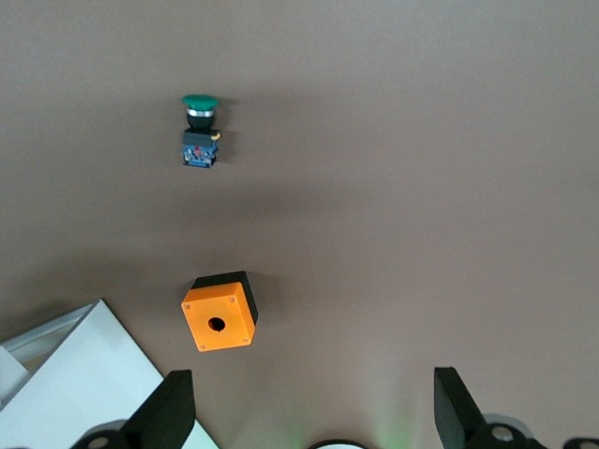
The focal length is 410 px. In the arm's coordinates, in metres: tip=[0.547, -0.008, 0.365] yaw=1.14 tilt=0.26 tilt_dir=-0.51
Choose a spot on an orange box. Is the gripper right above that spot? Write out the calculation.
Orange box: at (219, 309)
Spot straight below the gripper: (334, 164)
Gap right in the picture ≈ -0.147 m
Gap up in the picture ≈ -0.169 m
Picture right, in the arm's axes = (cos(yaw), sin(yaw)) = (cos(1.14), sin(1.14)) = (0.418, 0.909)
Picture up, in the arm's axes = (-sin(yaw), cos(yaw)) = (-0.909, 0.418)
Move = gap right * picture right + gap up * picture up = -0.147 * (0.418, 0.909) + (-0.169) * (-0.909, 0.418) = (0.092, -0.204) m
Goal = tip + move = (0.547, -0.008) + (0.092, -0.204) = (0.639, -0.212) m
Distance to move = sqrt(0.092^2 + (-0.204)^2) = 0.224 m
Lined up (within 0.02 m)? 0.224 >= 0.02, so no
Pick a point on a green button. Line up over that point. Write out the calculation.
Green button: at (198, 103)
Spot straight below the gripper: (334, 164)
Gap right in the picture ≈ -0.147 m
Gap up in the picture ≈ 0.079 m
Picture right, in the arm's axes = (cos(yaw), sin(yaw)) = (cos(1.14), sin(1.14)) = (0.418, 0.909)
Picture up, in the arm's axes = (-sin(yaw), cos(yaw)) = (-0.909, 0.418)
Move = gap right * picture right + gap up * picture up = -0.147 * (0.418, 0.909) + 0.079 * (-0.909, 0.418) = (-0.133, -0.101) m
Goal = tip + move = (0.547, -0.008) + (-0.133, -0.101) = (0.414, -0.109) m
Distance to move = sqrt((-0.133)^2 + (-0.101)^2) = 0.167 m
Lined up to begin with (within 0.02 m)? 0.167 >= 0.02, so no
